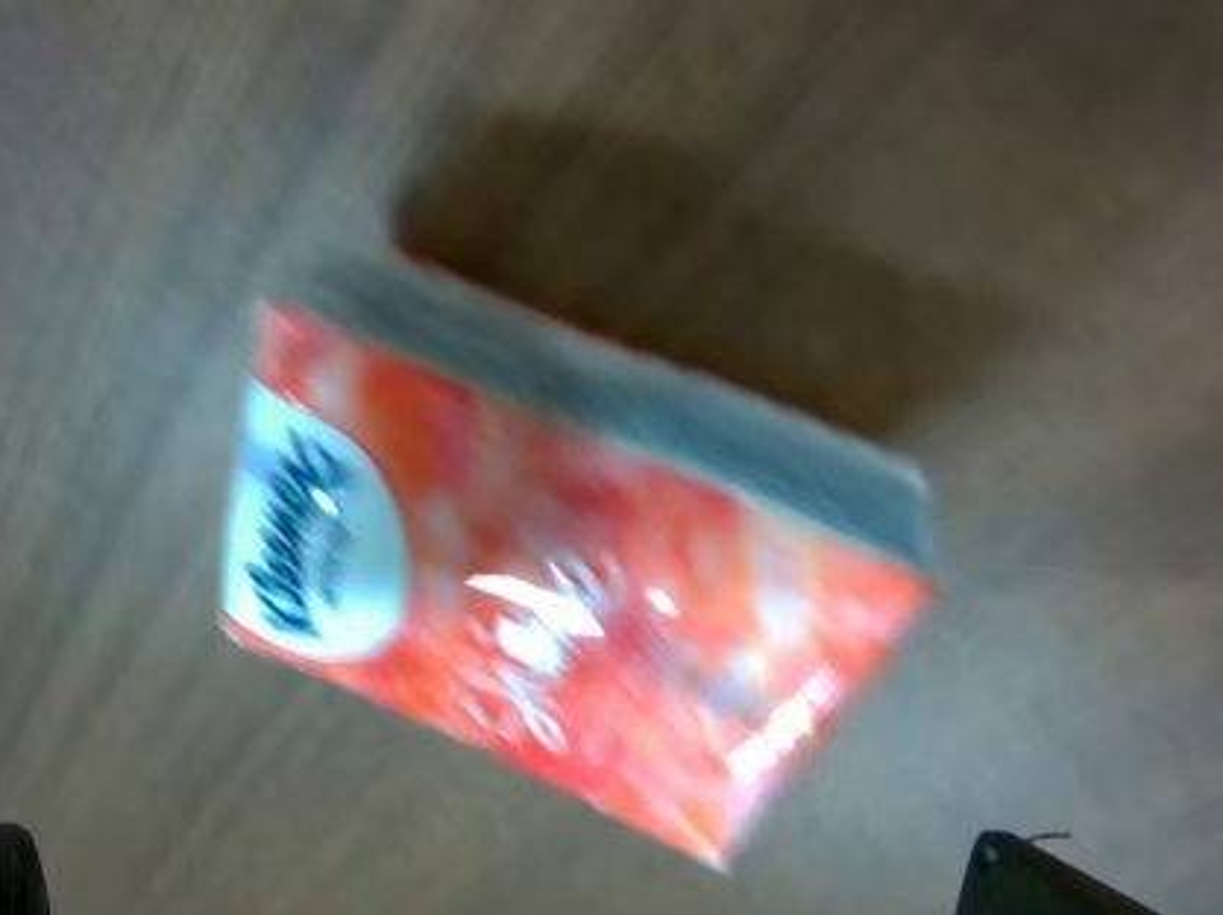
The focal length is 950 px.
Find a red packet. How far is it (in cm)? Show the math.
Pixel: (564, 546)
Edges: (247, 404), (857, 686)
Size in pixels = √((857 - 247)² + (686 - 404)²) = 672 px
Physical size ≈ 7.1 cm
Distance from the camera = focal length · physical size / size in pixels = 950 · 7.1 / 672 = 10.0 cm
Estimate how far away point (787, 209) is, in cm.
10.6
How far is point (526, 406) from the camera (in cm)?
9.6
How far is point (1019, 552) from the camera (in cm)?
11.9
